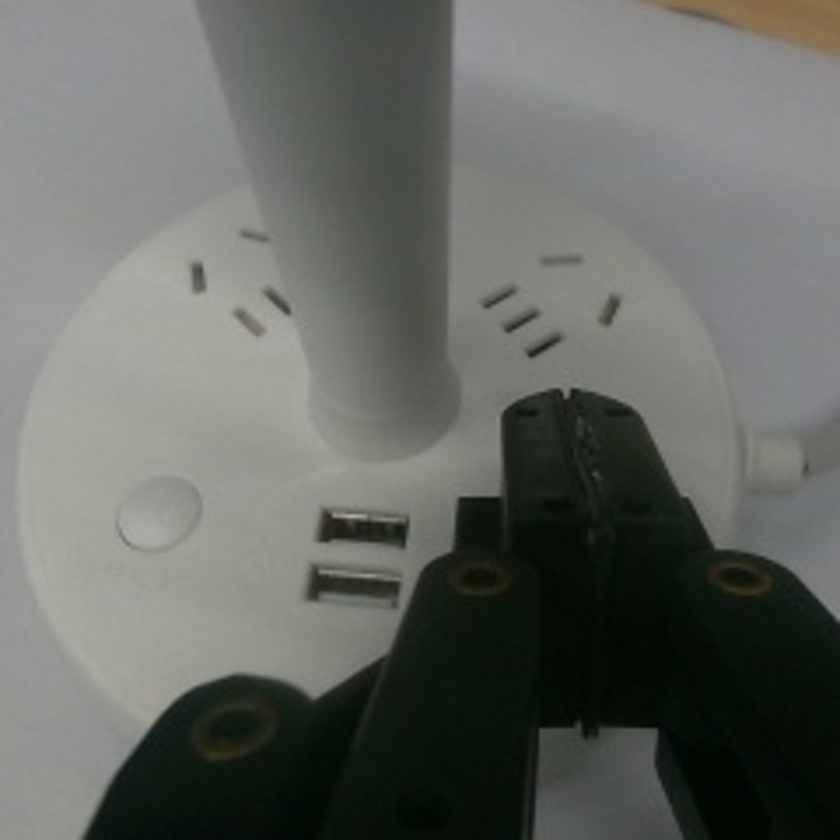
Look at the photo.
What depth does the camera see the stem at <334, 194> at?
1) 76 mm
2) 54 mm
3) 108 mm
1

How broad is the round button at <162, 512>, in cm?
1.2 cm

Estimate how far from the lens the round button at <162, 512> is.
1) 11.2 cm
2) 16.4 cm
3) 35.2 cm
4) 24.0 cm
1

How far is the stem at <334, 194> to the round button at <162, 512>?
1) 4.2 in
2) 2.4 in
2

